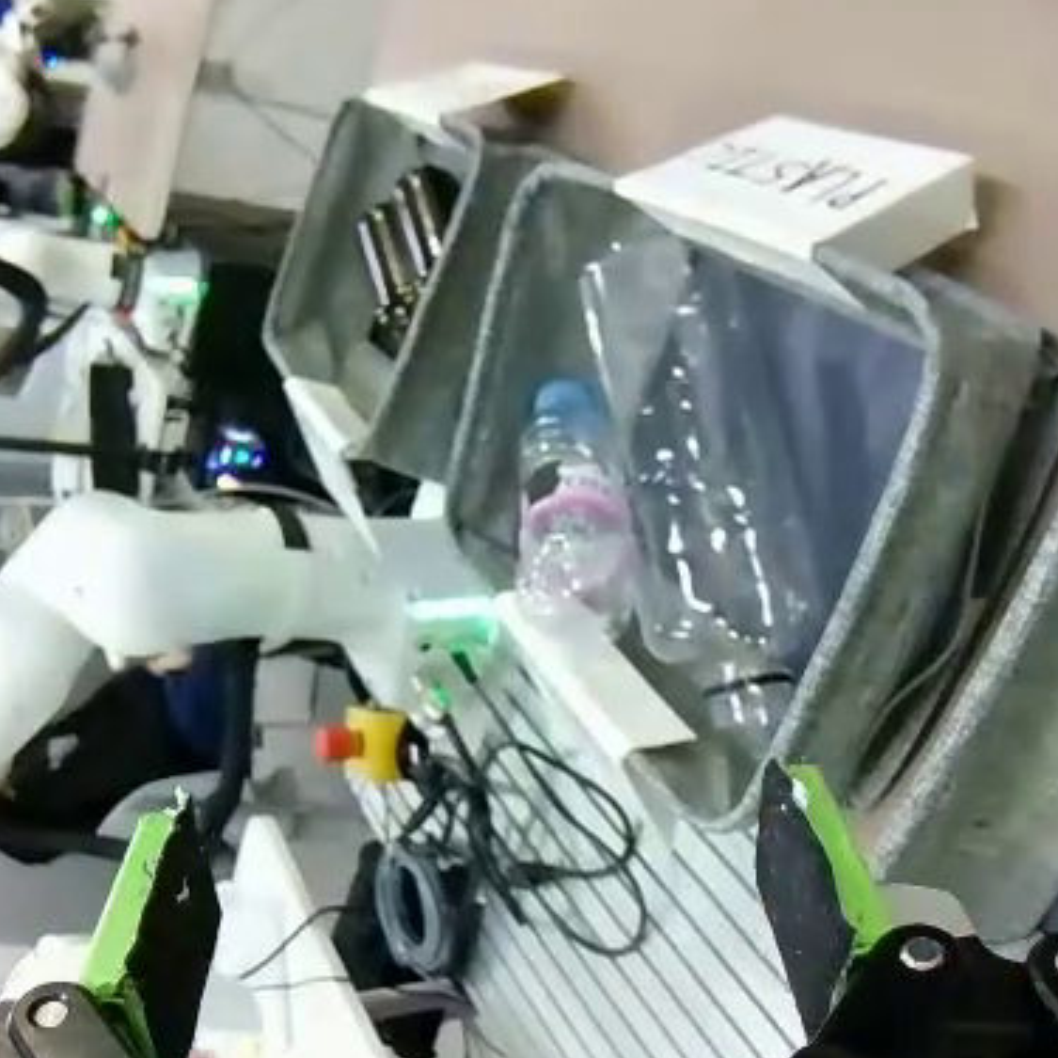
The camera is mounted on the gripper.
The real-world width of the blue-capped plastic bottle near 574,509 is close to 4.9 centimetres.
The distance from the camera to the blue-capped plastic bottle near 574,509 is 48.2 centimetres.
